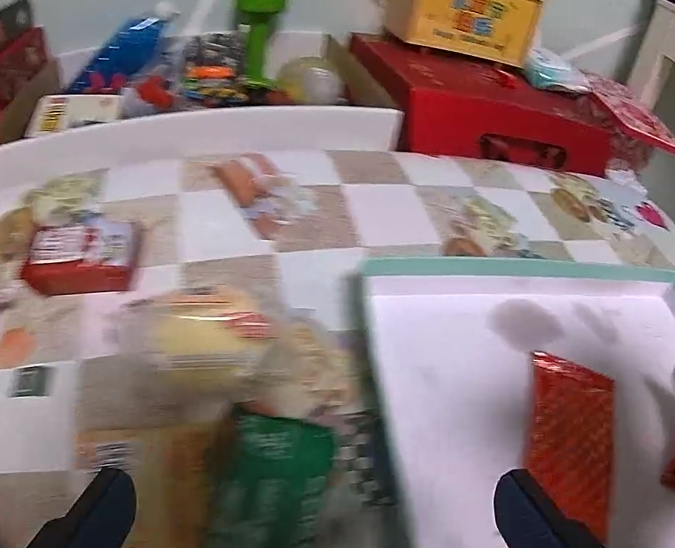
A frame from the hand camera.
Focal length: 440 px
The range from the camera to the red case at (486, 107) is 46.7 centimeters.
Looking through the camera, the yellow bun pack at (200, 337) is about 18.4 centimeters away.
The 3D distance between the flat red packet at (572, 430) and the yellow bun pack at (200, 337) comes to 19.9 centimeters.
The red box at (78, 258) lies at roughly 23.0 centimeters from the camera.
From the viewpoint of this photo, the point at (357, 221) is 31.8 centimeters away.
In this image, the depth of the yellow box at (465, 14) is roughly 52.2 centimeters.
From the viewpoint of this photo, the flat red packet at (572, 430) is 20.6 centimeters away.
